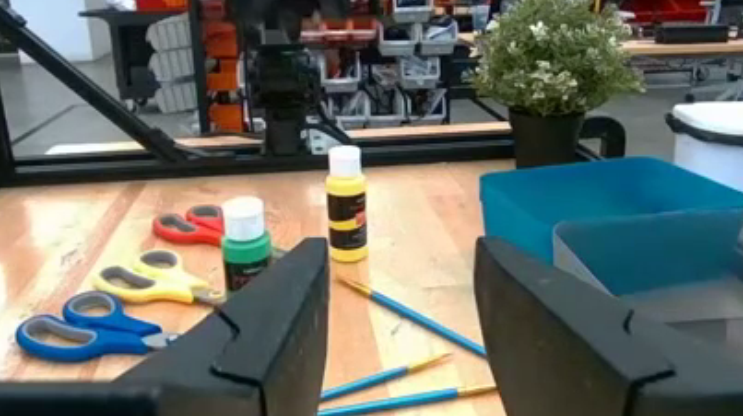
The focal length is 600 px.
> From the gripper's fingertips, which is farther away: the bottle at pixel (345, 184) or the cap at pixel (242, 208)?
the bottle
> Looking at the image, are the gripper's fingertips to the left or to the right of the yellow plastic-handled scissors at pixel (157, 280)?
right
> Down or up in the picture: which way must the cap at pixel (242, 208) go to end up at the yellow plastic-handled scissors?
down
